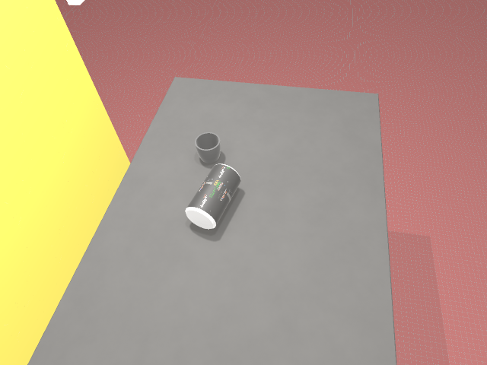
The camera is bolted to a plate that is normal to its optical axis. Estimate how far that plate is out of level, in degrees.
~38°
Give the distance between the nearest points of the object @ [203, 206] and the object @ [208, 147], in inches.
~1.7 in
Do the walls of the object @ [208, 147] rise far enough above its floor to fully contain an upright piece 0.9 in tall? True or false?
true
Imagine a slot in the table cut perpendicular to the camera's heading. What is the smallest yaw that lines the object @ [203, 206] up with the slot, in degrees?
~66°
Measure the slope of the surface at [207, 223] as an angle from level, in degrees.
~89°
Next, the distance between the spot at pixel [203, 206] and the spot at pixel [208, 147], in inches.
~8.4 in
